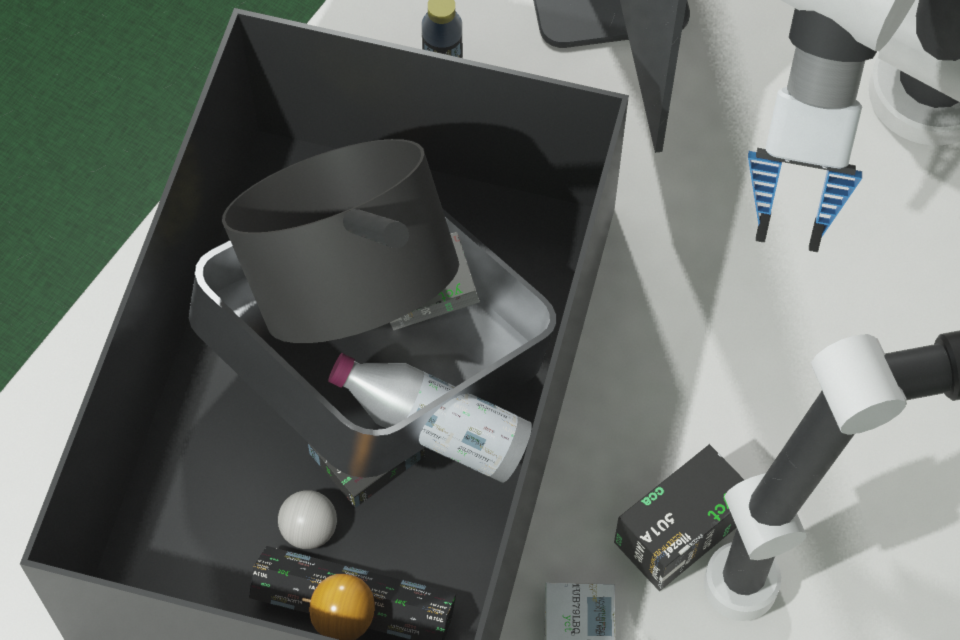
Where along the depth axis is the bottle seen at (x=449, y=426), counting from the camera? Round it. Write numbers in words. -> Six feet
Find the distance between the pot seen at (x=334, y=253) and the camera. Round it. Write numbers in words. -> Six feet
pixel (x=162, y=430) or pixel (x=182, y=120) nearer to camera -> Pixel (x=162, y=430)
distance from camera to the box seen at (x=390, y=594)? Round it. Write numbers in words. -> Six feet
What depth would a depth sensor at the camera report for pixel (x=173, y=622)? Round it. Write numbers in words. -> Six feet
